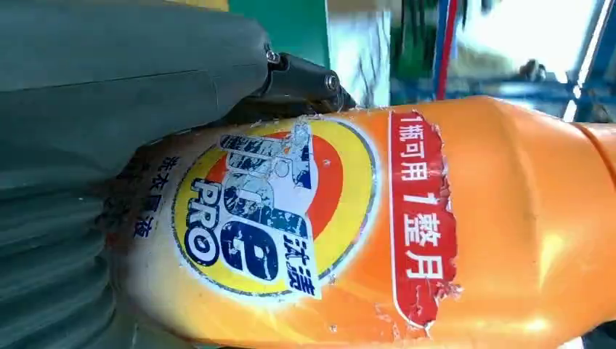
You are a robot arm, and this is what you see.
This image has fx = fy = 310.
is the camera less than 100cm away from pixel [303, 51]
Yep
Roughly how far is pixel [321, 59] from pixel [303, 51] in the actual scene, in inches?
2.8in
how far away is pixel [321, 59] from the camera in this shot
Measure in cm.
67.7cm
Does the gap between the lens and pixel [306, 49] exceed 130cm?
Nope
